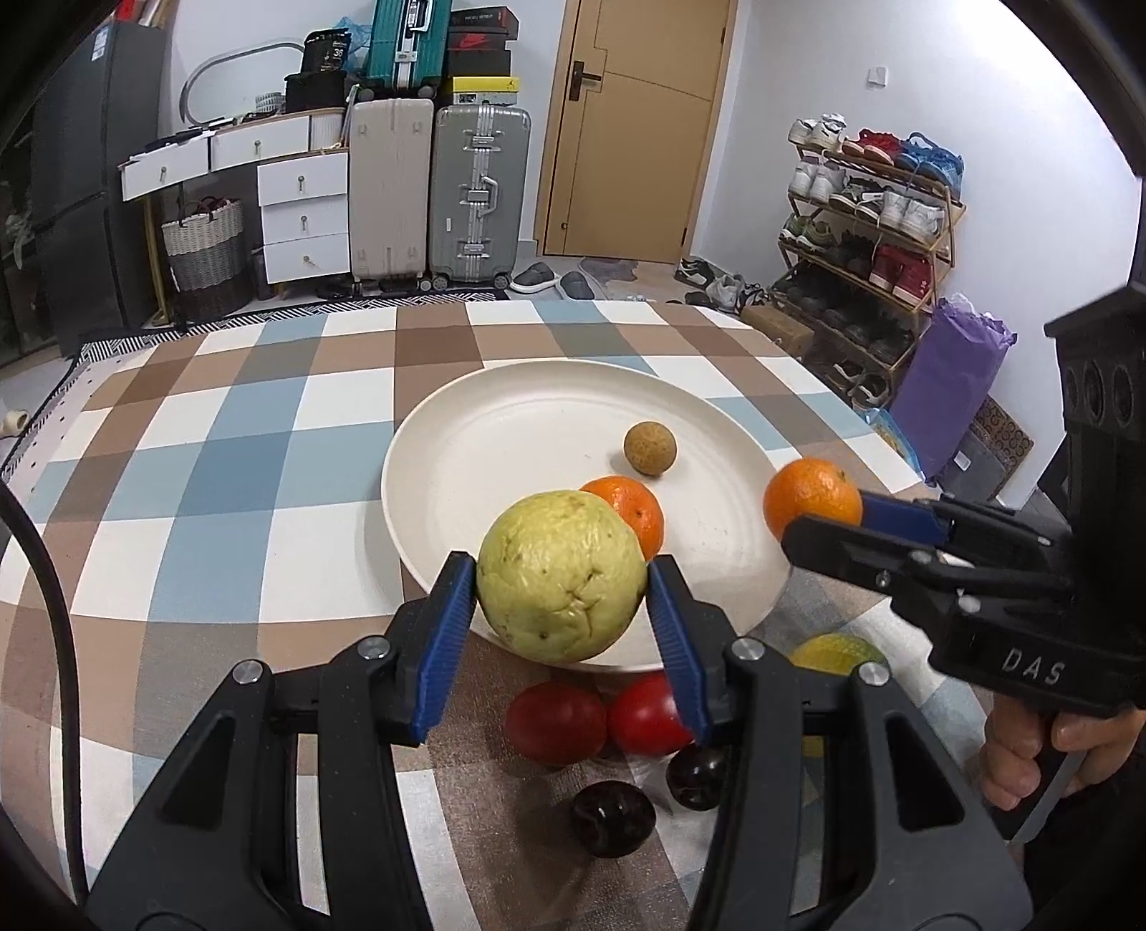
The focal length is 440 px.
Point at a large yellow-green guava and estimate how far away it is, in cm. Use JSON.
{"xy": [563, 570], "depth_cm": 10.0}
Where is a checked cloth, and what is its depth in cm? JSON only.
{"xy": [205, 505], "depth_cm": 17.6}
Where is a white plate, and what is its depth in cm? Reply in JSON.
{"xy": [503, 435], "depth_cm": 24.4}
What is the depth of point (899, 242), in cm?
100.8
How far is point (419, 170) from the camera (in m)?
1.281
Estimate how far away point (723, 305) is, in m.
1.775
